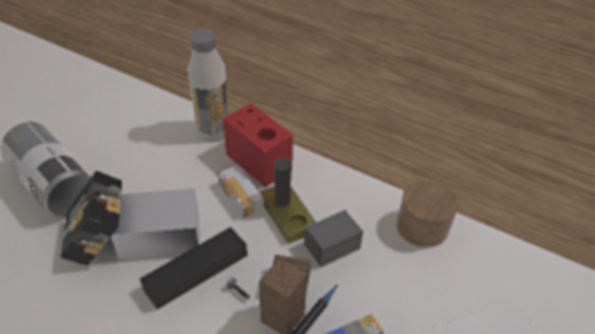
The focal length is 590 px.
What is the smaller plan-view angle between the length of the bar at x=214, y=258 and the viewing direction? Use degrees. About 50°.
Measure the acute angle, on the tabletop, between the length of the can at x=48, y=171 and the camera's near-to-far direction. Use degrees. About 44°.
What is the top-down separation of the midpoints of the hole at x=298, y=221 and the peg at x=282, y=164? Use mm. About 37 millimetres.
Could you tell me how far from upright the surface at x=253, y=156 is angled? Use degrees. About 1°.
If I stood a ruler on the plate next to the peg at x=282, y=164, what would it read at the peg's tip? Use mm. About 63 millimetres.
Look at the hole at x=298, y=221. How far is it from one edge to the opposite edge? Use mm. About 20 millimetres.
